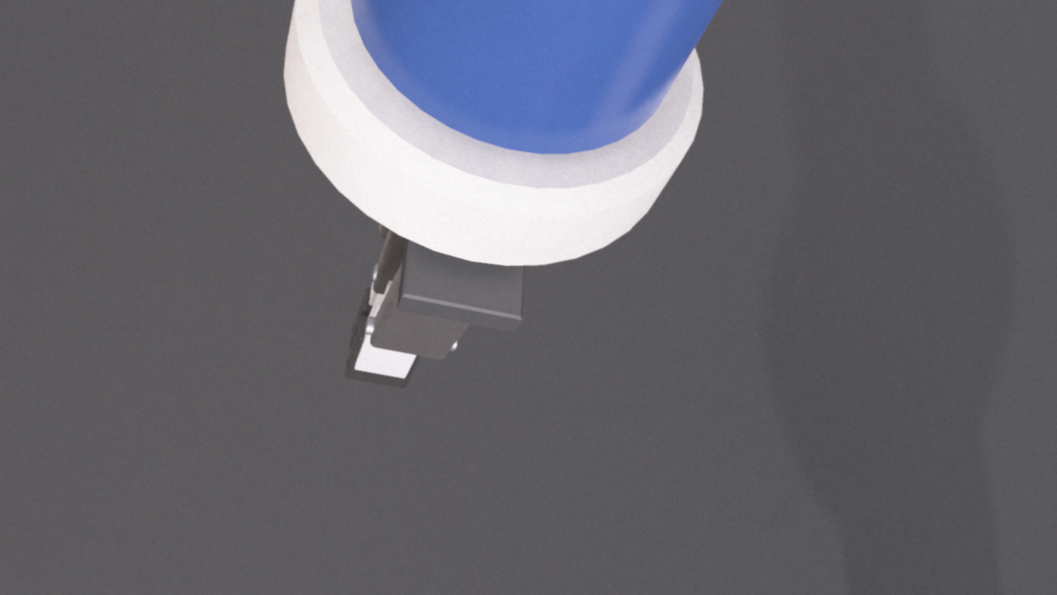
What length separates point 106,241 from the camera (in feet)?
2.504

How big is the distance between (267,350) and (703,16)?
0.561m

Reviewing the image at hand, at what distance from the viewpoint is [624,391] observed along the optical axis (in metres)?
0.721

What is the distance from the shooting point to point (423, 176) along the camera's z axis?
8.60 inches

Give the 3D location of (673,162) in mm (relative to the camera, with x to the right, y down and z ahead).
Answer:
(28, -26, 238)

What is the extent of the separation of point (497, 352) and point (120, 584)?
0.244 metres

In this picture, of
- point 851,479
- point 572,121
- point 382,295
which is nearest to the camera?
point 572,121

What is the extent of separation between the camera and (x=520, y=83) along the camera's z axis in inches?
8.07

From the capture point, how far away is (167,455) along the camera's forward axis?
2.290ft

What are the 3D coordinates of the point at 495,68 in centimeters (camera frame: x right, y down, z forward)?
(-0.5, -3.8, 20.3)

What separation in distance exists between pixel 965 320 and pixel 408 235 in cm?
59.0

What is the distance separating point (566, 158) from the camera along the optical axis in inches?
8.92

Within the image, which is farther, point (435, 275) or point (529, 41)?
point (435, 275)

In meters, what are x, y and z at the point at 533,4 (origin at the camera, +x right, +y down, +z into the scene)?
(0.001, -0.045, 0.190)

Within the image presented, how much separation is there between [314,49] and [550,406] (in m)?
0.505

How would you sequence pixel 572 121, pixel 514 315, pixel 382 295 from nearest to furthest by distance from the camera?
1. pixel 572 121
2. pixel 514 315
3. pixel 382 295

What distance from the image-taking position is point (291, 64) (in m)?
0.234

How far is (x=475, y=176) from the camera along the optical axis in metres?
0.219

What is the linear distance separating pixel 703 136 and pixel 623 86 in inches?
23.99

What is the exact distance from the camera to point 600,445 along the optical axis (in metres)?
0.705

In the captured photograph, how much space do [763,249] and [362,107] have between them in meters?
0.576

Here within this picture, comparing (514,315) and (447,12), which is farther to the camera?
(514,315)

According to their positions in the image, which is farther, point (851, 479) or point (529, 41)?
point (851, 479)
